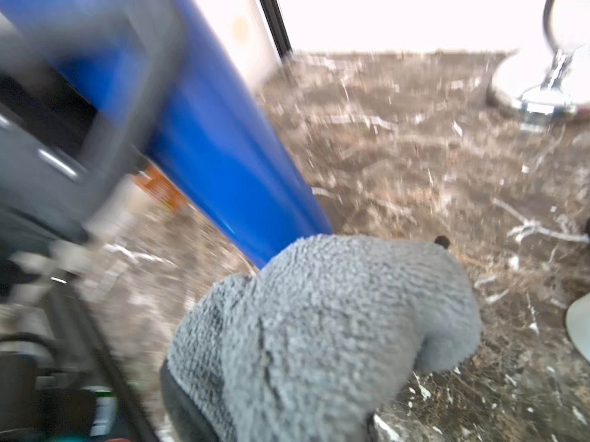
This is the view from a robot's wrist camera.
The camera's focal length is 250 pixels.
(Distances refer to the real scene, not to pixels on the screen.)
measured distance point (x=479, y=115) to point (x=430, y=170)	0.12 metres
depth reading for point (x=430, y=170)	0.33 metres
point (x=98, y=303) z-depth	0.41 metres
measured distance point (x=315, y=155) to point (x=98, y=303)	0.42 metres
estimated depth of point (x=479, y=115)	0.35 metres
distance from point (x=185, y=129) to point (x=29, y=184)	0.05 metres
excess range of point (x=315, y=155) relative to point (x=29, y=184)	0.34 metres
